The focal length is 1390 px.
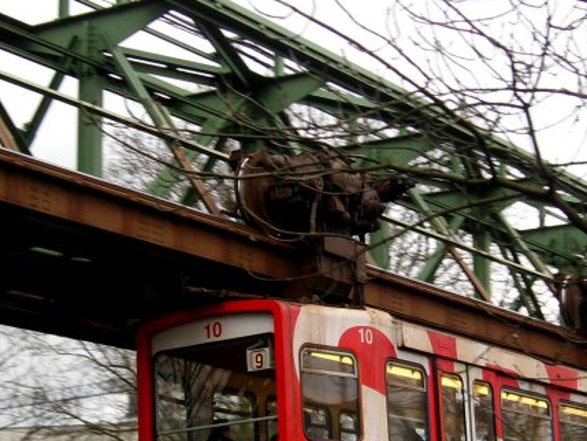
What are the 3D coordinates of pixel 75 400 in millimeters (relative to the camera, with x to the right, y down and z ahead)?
(-4264, 3541, 27520)

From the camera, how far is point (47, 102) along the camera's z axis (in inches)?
529

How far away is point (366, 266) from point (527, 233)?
30.2ft

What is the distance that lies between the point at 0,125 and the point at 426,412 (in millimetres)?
4322

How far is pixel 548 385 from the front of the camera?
1372 centimetres

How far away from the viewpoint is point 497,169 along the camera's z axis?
23.7ft

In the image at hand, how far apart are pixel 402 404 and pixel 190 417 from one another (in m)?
1.82

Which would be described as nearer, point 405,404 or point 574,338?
point 405,404

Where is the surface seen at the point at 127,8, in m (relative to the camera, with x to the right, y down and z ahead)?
(-1.67, -2.14, 14.52)

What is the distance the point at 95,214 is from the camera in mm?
11083

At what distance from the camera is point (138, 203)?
37.4ft

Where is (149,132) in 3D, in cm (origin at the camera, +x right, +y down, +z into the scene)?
(-81, -49, 800)

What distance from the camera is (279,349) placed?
11131 mm

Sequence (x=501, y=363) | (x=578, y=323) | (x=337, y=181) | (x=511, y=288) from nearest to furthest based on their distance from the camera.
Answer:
(x=337, y=181), (x=501, y=363), (x=578, y=323), (x=511, y=288)

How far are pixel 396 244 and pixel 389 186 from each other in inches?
548

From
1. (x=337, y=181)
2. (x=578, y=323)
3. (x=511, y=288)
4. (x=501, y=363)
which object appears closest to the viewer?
(x=337, y=181)

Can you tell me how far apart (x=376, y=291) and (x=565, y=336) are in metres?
3.18

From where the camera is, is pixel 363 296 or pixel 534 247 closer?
pixel 363 296

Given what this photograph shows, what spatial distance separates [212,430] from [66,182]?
2.38 meters

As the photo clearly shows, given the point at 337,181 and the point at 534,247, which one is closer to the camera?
the point at 337,181

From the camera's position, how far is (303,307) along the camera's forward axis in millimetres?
11377

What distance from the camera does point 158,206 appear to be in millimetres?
11496

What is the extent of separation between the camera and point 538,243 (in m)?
21.0
